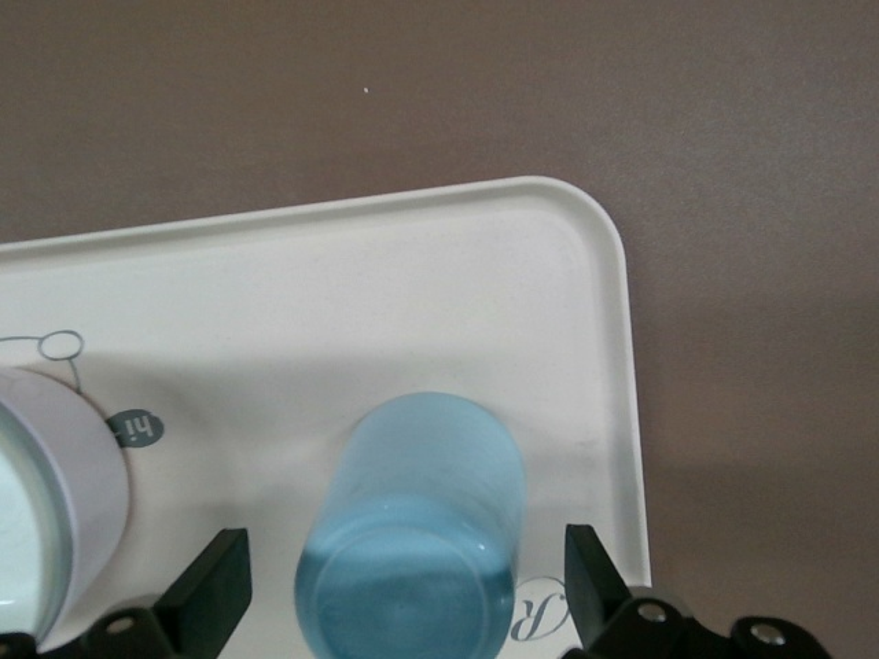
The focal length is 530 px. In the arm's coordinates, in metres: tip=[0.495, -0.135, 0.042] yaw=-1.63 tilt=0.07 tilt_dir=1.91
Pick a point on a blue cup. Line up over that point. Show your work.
Blue cup: pixel (412, 530)
Going straight down, the gripper lands at: (410, 536)
Gap right in the image ≈ 0.006 m
Gap up in the image ≈ 0.020 m
Image right, in the arm's axes = (cos(yaw), sin(yaw)) = (cos(-1.63), sin(-1.63)) = (-0.059, -0.998)
Image up, in the arm's axes = (-sin(yaw), cos(yaw)) = (0.998, -0.059)
Move = gap right × image right + gap up × image up = 0.006 × (-0.059, -0.998) + 0.020 × (0.998, -0.059) = (0.020, -0.007) m
New position = tip + move = (0.495, -0.135) + (0.020, -0.007) = (0.515, -0.142) m
Length of the move = √(0.020² + (-0.007)²) = 0.021 m
Lined up before moving (within 0.02 m)? 0.021 ≥ 0.02, so no
